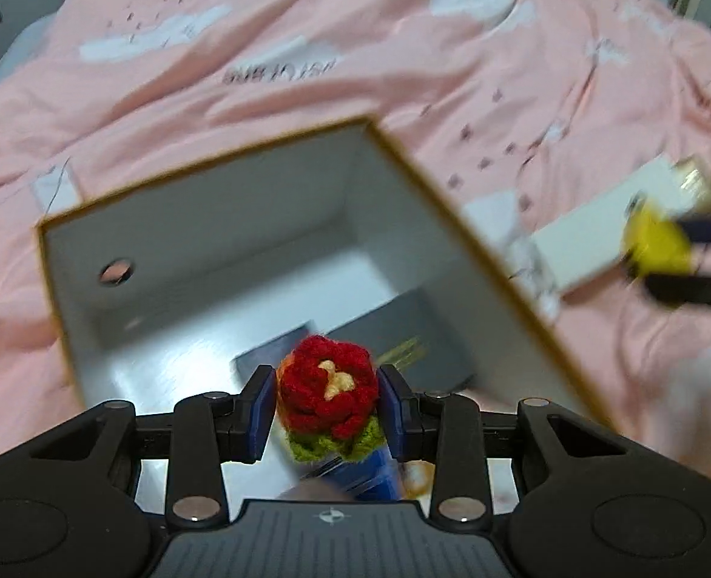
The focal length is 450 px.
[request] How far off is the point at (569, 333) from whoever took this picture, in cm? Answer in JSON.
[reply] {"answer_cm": 35.0}
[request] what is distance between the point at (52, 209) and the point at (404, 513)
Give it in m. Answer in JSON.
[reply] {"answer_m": 0.387}
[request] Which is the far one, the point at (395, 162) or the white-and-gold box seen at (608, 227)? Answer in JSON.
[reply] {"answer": "white-and-gold box seen at (608, 227)"}
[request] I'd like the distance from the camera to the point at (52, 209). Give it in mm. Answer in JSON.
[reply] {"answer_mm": 324}
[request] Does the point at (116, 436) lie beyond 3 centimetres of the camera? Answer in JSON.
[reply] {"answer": true}
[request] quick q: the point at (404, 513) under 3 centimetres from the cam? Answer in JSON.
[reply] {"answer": false}
